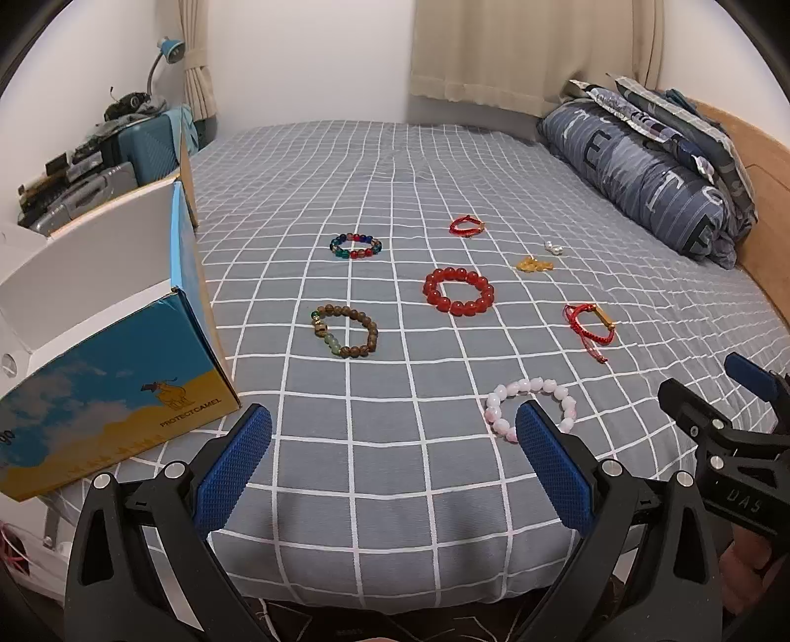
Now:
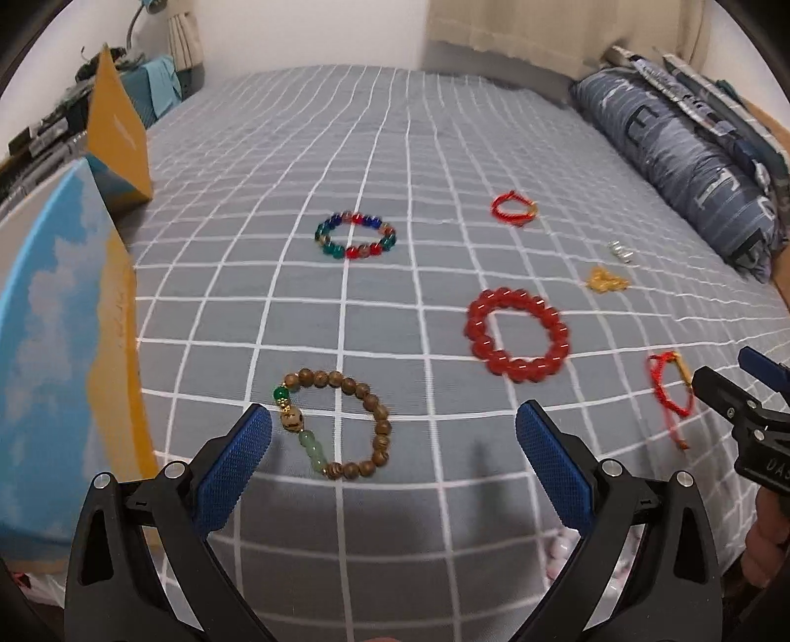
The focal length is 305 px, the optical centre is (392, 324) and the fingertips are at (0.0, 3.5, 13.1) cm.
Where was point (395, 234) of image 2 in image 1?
[381, 245]
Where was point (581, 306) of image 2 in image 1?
[509, 278]
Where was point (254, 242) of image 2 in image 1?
[289, 251]
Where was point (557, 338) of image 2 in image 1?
[485, 292]
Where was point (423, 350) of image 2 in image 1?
[397, 300]
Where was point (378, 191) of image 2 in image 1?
[370, 221]
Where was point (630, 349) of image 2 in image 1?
[549, 301]
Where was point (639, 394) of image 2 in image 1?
[555, 326]
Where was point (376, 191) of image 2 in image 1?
[368, 221]
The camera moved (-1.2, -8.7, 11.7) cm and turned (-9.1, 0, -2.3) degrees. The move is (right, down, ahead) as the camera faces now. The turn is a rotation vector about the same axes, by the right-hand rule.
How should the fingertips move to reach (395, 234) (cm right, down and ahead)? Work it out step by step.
Same point in image 1: (381, 245)
Lens distortion: small
Corrected for the turn = (381, 245) rotated by (9.1, 0, 2.3) degrees = (385, 190)
Shift in y = 190 - 234 = -44 px
Pixels from centre = 190 - 324 = -134 px
Depth = (focal length × move down - pixels from centre × move ahead) / shift = (305 × (-8.7) - (-134) × 11.7) / (-44) = (-2653.5 - (-1567.8)) / (-44) = -1085.7 / (-44) = 24.7 cm
Right of the camera ≈ 0.2 cm
Down from the camera ≈ -7.6 cm
Offset = (right, down, depth) - fingertips = (0.2, -7.6, 24.7) - (0.0, 3.5, 13.1) = (0.2, -11.1, 11.6) cm
Would the fingertips close on that exact spot? no
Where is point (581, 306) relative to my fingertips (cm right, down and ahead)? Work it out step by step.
Same point in image 1: (509, 278)
Lens distortion: large, but it mostly cancels out here
Corrected for the turn = (509, 278) rotated by (9.1, 0, 2.3) degrees = (516, 232)
Shift in y = 232 - 306 = -74 px
Pixels from centre = 232 - 324 = -92 px
Depth = (focal length × move down - pixels from centre × move ahead) / shift = (305 × (-8.7) - (-92) × 11.7) / (-74) = (-2653.5 - (-1076.4)) / (-74) = -1577.1 / (-74) = 21.3 cm
Right of the camera ≈ 15.4 cm
Down from the camera ≈ -1.5 cm
Offset = (right, down, depth) - fingertips = (15.4, -1.5, 21.3) - (0.0, 3.5, 13.1) = (15.4, -5.0, 8.2) cm
Would the fingertips close on that exact spot? no
